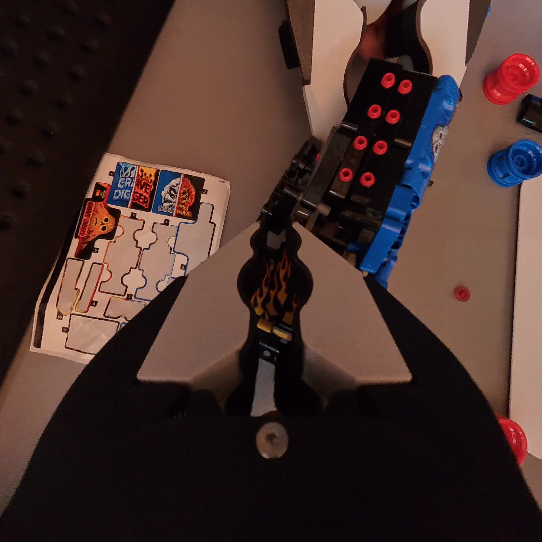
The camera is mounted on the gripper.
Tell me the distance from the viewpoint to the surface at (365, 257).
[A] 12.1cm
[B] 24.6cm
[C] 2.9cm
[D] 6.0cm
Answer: [A]
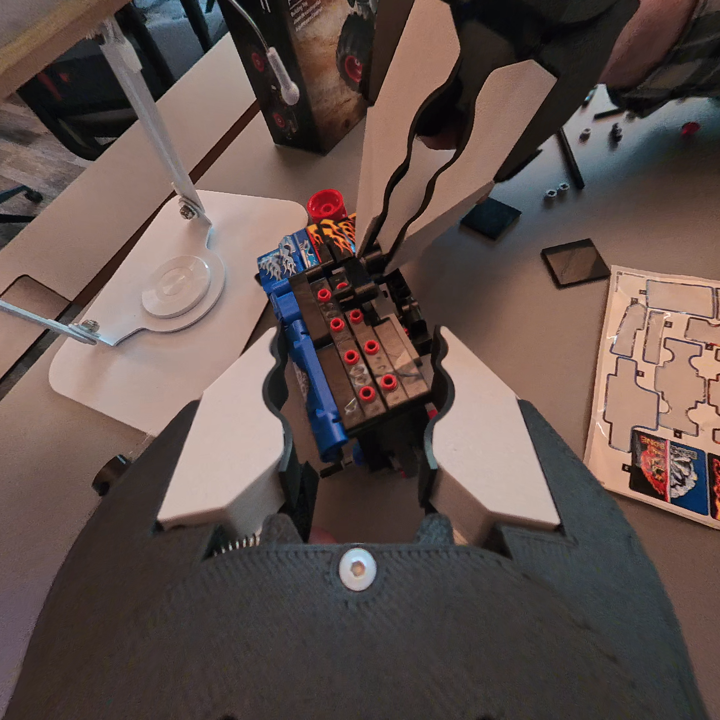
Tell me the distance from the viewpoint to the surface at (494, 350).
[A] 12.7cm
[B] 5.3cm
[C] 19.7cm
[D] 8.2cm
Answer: [C]
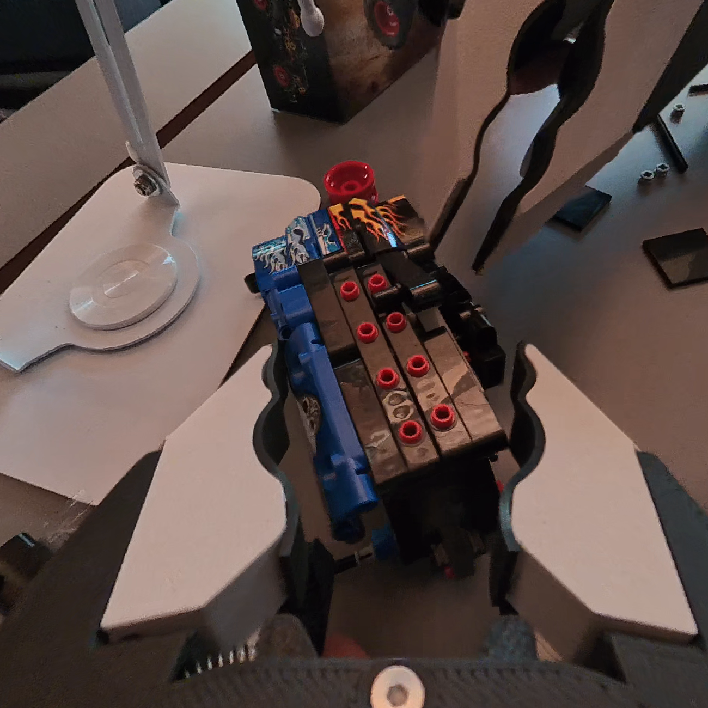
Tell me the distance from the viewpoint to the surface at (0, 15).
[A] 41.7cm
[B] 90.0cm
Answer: [B]
